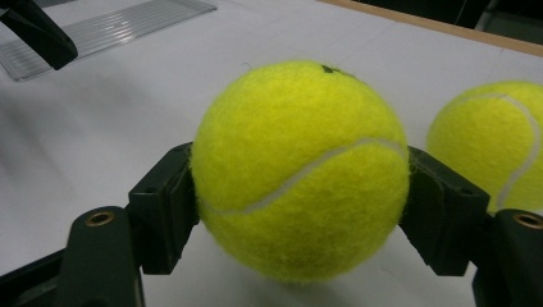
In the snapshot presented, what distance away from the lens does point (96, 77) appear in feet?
0.812

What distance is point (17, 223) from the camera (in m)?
0.145

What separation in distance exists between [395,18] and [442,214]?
0.379m

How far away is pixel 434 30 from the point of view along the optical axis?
0.347 metres

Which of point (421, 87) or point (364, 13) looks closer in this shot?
point (421, 87)

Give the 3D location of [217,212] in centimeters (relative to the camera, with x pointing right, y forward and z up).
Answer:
(-1.2, 6.2, -1.3)

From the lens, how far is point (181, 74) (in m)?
0.253

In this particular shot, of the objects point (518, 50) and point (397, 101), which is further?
point (518, 50)

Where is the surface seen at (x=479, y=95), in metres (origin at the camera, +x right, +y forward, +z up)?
(0.099, 0.131, 0.028)

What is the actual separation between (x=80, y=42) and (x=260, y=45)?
192 mm

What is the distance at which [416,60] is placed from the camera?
0.277 m

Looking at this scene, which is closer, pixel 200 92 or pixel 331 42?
pixel 200 92

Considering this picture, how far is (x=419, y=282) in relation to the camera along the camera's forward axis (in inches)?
5.00

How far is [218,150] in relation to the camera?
0.192 ft

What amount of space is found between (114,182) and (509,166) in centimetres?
20.1

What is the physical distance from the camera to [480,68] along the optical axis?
266mm

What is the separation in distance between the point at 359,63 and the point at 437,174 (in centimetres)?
22.1

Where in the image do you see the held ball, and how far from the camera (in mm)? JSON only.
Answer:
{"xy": [301, 170], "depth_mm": 53}
